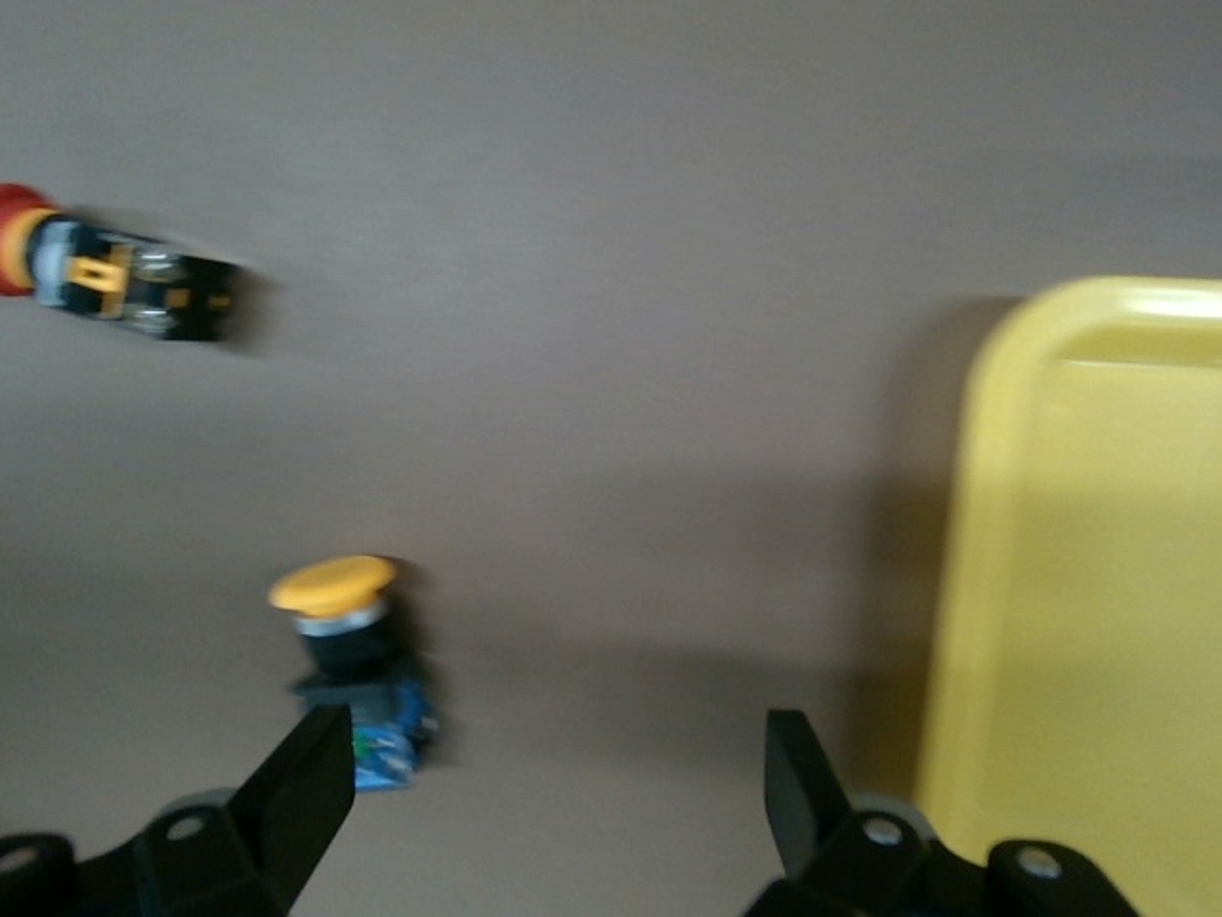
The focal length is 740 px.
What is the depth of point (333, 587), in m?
0.25
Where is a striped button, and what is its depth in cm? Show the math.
Location: (126, 276)
Endpoints: (102, 320), (127, 233)
Apparent span = sqrt((127 - 102)^2 + (320 - 233)^2) = 91 px
Physical span: about 2.9 cm
Depth = focal length * physical span / apparent span = 740 * 2.9 / 91 = 23.6 cm
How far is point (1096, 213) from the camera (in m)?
0.23
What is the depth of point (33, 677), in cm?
30.1
